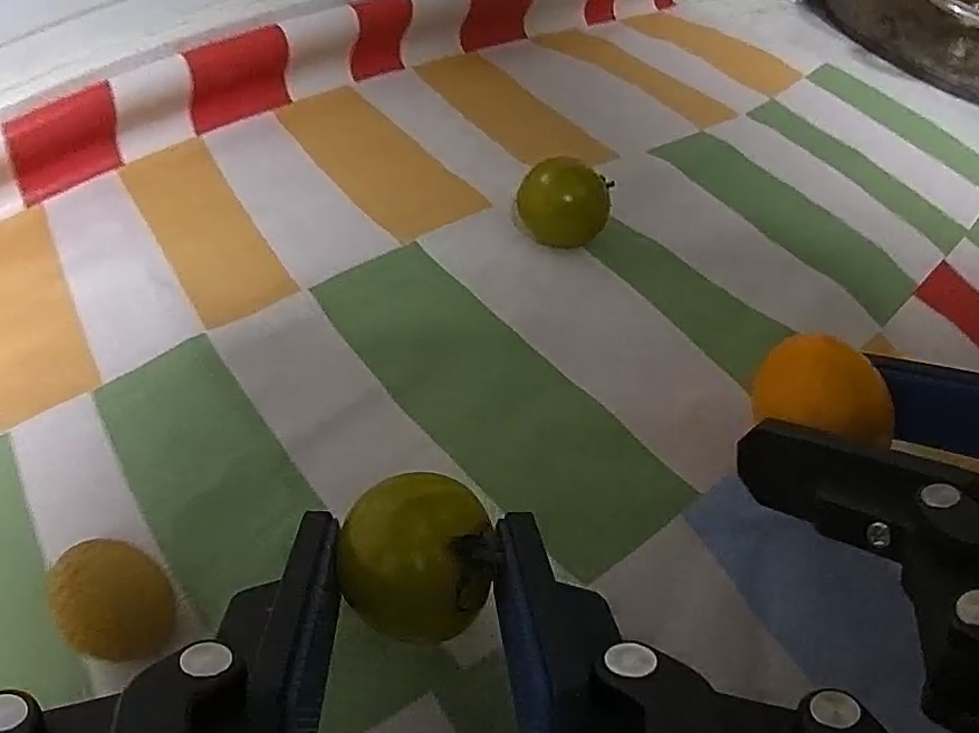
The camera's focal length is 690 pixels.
The physical width of the yellow-green tomato comes out to 2.5cm.
The estimated depth of the small yellow fruit from the camera is 11.7cm.
